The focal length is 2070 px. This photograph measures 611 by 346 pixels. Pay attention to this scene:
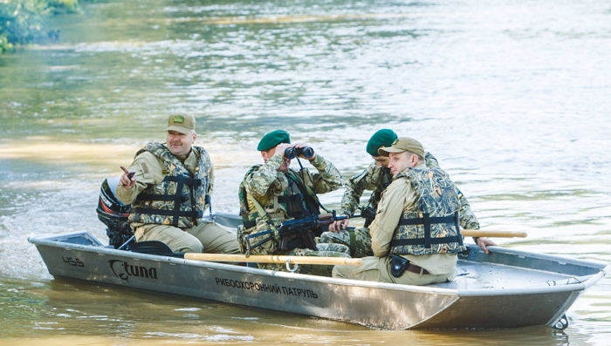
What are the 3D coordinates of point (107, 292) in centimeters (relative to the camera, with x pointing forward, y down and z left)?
(1819, 105, 173)

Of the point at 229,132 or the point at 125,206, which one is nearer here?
the point at 125,206

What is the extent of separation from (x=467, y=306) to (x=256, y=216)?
7.94 ft

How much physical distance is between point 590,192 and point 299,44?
3924 centimetres

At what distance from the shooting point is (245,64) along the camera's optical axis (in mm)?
54594

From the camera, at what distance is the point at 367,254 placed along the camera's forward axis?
57.4 feet

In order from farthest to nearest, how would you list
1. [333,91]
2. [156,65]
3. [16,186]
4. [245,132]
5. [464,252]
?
1. [156,65]
2. [333,91]
3. [245,132]
4. [16,186]
5. [464,252]

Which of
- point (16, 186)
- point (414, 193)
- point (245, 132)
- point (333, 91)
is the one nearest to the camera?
point (414, 193)

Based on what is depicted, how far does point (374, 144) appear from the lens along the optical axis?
16.8 metres

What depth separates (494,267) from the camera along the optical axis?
55.6 feet

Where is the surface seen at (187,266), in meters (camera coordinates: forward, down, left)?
(16.95, 0.76, 0.97)

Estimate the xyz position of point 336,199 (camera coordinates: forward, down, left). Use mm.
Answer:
(24984, 315, -373)

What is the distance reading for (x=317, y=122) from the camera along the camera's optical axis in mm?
36062

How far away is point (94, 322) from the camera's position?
53.5 feet

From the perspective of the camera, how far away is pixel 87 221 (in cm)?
2373

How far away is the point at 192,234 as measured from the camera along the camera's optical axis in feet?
59.1

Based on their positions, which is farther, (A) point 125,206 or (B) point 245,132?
(B) point 245,132

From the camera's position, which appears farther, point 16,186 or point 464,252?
point 16,186

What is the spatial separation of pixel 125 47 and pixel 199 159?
48.0 metres

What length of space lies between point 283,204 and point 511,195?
8.85 metres

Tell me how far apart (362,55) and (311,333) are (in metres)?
41.4

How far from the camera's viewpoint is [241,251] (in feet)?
53.5

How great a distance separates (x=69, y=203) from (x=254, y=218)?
9.64 m
